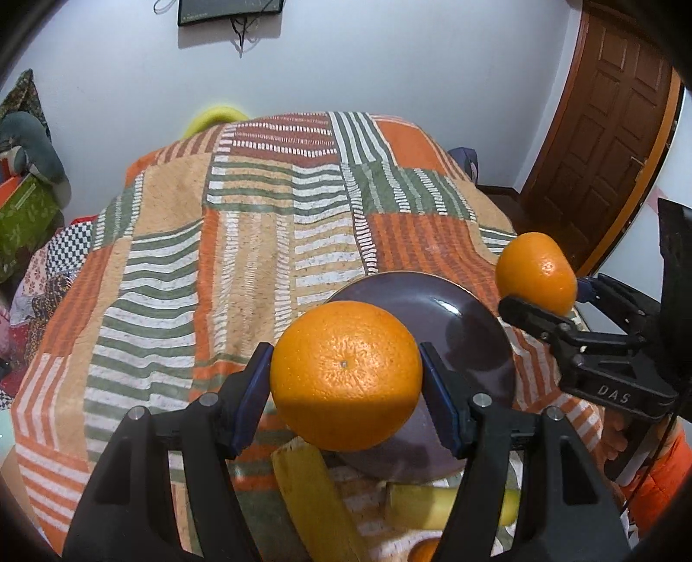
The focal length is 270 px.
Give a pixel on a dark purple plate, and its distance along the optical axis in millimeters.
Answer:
(472,329), 235 millimeters

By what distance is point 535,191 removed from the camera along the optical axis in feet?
5.23

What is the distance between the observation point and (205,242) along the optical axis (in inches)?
10.46

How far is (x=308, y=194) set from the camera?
35.6 centimetres

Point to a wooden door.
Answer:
(606, 143)

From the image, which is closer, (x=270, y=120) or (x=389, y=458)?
(x=389, y=458)

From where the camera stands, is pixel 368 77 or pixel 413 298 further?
pixel 368 77

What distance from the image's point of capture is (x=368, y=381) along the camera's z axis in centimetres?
9.1

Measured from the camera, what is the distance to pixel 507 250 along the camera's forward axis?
0.15m

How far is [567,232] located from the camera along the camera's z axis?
4.559 ft

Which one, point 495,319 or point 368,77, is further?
point 368,77

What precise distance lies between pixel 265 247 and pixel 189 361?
149 mm

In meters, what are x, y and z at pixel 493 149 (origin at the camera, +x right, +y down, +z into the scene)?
(0.994, -0.877, 1.453)

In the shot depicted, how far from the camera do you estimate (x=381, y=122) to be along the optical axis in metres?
0.51

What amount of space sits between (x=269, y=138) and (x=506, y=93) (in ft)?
5.26

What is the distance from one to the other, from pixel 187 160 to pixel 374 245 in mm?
294

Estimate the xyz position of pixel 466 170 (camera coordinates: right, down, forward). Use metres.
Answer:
(0.627, -0.566, 1.213)

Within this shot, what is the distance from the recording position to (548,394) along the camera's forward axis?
0.663 feet

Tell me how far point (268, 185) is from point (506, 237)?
404mm
